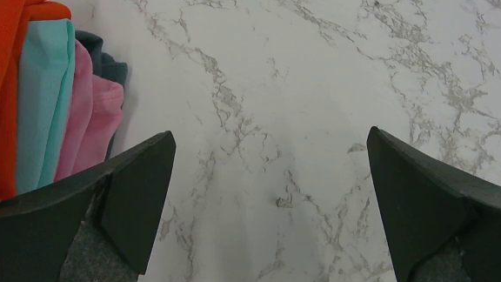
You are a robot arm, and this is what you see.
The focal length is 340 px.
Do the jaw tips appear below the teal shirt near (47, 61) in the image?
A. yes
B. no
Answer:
A
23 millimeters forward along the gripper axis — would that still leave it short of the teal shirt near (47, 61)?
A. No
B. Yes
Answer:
B
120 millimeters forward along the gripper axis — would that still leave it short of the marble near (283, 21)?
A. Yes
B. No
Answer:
A
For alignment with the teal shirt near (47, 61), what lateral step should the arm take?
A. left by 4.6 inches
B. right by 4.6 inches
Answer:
A
